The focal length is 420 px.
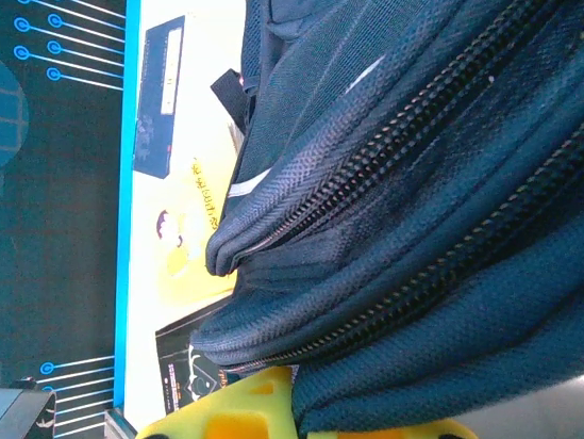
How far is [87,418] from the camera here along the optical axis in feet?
2.158

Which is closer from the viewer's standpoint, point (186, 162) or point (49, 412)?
point (49, 412)

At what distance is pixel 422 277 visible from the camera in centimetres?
6.7

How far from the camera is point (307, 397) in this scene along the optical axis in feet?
0.228

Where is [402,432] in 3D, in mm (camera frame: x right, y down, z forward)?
(17, 33, 63)

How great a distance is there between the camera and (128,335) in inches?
23.76

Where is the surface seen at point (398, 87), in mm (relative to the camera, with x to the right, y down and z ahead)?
(18, -22, 69)

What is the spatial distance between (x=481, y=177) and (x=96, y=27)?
2.349 ft

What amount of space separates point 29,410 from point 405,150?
142mm

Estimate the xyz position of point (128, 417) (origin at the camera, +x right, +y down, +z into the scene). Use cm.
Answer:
(-24.2, 29.1, 60.2)

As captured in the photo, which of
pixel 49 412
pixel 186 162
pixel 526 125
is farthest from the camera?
pixel 186 162

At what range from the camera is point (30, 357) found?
0.602m

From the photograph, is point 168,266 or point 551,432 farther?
point 168,266

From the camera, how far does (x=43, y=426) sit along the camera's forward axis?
142 millimetres

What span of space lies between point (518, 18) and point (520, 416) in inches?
7.84

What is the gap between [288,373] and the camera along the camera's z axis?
84 mm

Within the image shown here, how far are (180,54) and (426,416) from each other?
0.508 m

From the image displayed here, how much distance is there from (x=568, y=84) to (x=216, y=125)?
1.269ft

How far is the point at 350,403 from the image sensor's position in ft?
0.217

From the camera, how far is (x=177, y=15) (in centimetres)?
51.0

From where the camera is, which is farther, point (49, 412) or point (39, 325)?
point (39, 325)

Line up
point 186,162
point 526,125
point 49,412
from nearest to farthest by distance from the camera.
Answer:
point 526,125
point 49,412
point 186,162
